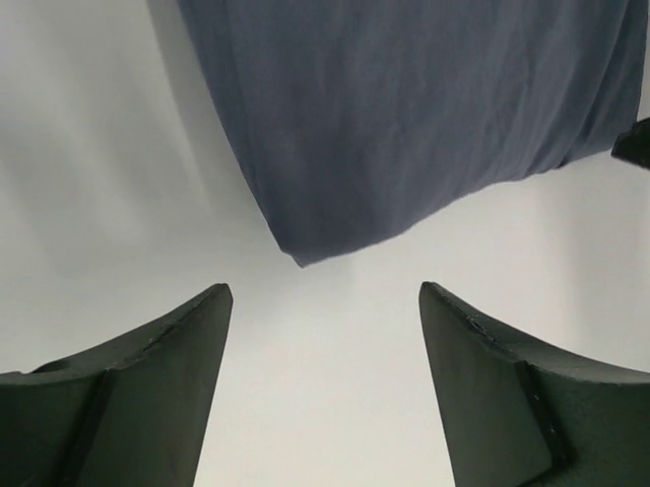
Question: How much greater is the camera distance to the point at (236, 257) than to the point at (143, 416)? Tell me briefly.
Answer: It's 10.1 centimetres farther away.

Question: What is the direct line distance between the point at (236, 257) and the point at (604, 255)? Tell me briefly.
Answer: 26.3 centimetres

Question: What's the camera depth reading for the point at (22, 222)? Tell me briefly.
Answer: 14.8 centimetres, roughly.

Question: How far would I have to move to get from the point at (334, 343) to the point at (143, 416) in a straight line? Tell me briefly.
Answer: Around 14.0 centimetres, point to point.

